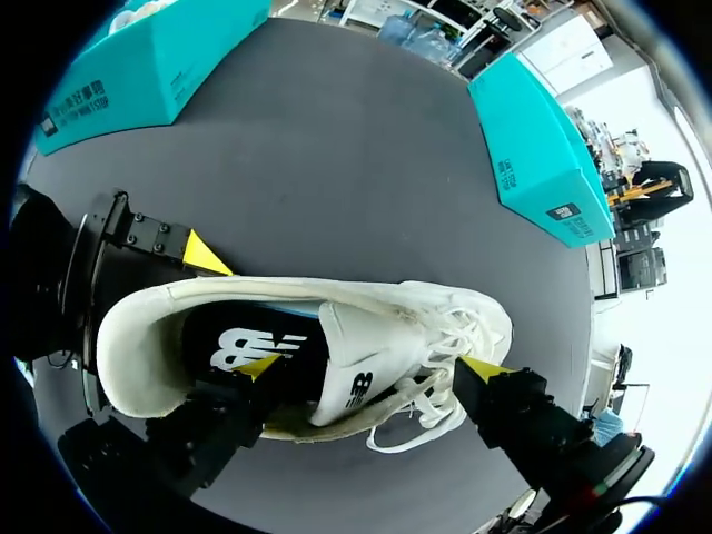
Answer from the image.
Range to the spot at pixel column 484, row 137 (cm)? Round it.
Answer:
32 cm
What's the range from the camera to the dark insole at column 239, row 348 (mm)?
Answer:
118 mm
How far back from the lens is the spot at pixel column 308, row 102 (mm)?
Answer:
196 mm
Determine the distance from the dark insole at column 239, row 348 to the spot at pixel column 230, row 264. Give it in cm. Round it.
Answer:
7 cm
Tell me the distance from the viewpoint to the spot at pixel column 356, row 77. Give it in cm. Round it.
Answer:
23 cm
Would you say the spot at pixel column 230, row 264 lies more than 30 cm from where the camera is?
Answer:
no
